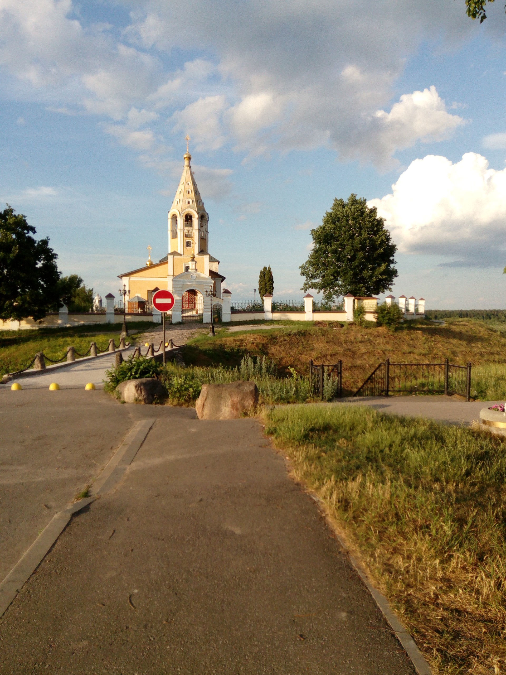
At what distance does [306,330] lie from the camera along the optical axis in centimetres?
3056

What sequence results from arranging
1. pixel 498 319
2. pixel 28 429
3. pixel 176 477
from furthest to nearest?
pixel 498 319
pixel 28 429
pixel 176 477

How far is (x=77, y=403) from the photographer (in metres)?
9.10

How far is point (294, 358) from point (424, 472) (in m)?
20.8

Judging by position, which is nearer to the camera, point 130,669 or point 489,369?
point 130,669

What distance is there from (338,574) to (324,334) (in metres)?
27.9

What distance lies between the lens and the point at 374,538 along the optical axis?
10.9 feet

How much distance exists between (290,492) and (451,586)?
1.82 m

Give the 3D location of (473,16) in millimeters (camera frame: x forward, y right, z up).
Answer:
(5637, 2907, 4230)

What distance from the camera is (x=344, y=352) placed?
27.6m

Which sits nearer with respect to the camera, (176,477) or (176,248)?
(176,477)

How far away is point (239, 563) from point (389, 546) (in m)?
1.13

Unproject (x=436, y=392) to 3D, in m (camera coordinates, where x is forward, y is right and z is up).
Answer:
(13.97, 5.98, -1.79)

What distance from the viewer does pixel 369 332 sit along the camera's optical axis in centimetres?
3262

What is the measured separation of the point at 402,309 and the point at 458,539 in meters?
39.2

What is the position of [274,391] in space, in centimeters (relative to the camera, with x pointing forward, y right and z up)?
(1005, 50, -128)

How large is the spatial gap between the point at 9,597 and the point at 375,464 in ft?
11.7

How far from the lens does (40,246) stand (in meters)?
32.4

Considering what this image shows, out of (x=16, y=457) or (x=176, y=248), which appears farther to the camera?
(x=176, y=248)

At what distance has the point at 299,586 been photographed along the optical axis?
9.48 feet

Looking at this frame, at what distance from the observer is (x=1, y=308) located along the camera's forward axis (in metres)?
30.1

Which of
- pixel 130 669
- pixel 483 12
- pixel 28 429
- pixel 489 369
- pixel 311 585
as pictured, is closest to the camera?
pixel 130 669

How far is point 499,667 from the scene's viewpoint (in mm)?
2180
